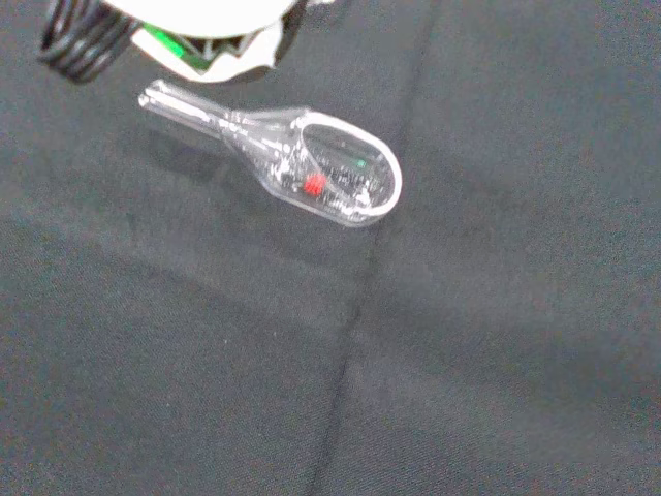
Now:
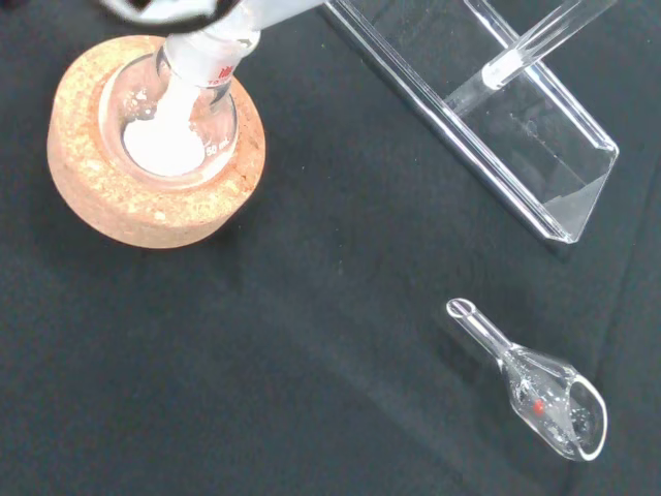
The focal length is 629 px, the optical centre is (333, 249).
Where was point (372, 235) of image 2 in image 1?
[35, 56]
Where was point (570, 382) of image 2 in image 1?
[301, 125]
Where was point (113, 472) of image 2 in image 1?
out of view
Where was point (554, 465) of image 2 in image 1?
[349, 244]
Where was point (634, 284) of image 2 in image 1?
[445, 35]
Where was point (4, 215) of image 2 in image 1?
out of view
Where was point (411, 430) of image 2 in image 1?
[117, 246]
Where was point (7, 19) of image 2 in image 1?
out of view
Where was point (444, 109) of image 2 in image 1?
out of view
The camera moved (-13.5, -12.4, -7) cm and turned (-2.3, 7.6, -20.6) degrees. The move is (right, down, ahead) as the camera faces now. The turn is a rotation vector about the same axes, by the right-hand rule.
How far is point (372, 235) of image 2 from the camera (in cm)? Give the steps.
Same point in image 1: (35, 56)
Lens distortion: small
Without the rotation = (35, 56) rotated by (2.3, -7.6, 20.6) degrees = (23, -102)
Disparity in x = 23 - 372 = -349 px
Pixels from centre = 23 - 333 = -310 px
Depth = (focal length * move right - pixels from centre * move ahead) / disparity = (629 * (-13.5) - (-310) * (-7)) / (-349) = (-8491.5 - 2170) / (-349) = -10661.5 / (-349) = 30.5 cm
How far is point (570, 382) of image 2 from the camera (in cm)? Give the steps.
Same point in image 1: (301, 125)
Lens distortion: small
Without the rotation = (301, 125) rotated by (2.3, -7.6, 20.6) degrees = (269, 79)
Disparity in y = 79 - 382 = -303 px
Pixels from centre = 79 - 249 = -170 px
Depth = (focal length * move down - pixels from centre * move ahead) / disparity = (629 * (-12.4) - (-170) * (-7)) / (-303) = (-7799.6 - 1190) / (-303) = -8989.6 / (-303) = 29.7 cm
